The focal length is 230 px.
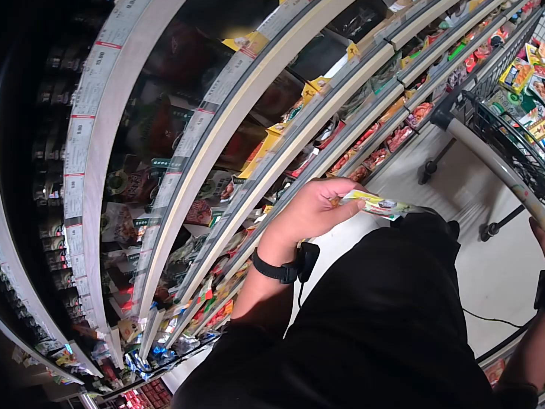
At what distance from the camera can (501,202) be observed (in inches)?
31.06

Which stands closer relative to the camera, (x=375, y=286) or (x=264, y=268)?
(x=375, y=286)

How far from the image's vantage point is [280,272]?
0.337 meters

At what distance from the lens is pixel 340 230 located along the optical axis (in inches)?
52.65

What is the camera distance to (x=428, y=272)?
0.285m

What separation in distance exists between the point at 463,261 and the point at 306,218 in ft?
4.012

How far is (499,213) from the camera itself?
786mm

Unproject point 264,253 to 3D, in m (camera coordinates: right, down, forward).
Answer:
(-0.013, 0.072, 0.335)

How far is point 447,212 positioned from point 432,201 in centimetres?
11.5

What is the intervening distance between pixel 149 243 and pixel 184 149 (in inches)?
10.87

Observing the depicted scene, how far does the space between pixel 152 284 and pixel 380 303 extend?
63.5 cm

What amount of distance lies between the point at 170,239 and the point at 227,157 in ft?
0.780

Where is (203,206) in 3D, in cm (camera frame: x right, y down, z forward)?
(-20.2, 0.5, 64.5)

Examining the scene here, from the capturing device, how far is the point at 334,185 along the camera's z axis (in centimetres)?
28.5

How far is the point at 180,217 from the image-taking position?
18.55 inches

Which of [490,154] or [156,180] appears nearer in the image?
[490,154]

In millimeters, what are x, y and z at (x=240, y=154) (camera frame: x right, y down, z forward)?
(-81, -123, 548)

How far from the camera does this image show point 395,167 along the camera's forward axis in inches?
45.39

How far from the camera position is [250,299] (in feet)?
1.139

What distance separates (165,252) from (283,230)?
37.1 cm

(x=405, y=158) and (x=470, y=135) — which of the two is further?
(x=405, y=158)

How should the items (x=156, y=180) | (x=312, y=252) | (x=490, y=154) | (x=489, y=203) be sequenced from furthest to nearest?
1. (x=489, y=203)
2. (x=156, y=180)
3. (x=312, y=252)
4. (x=490, y=154)

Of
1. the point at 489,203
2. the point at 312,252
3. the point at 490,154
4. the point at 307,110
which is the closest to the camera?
the point at 490,154
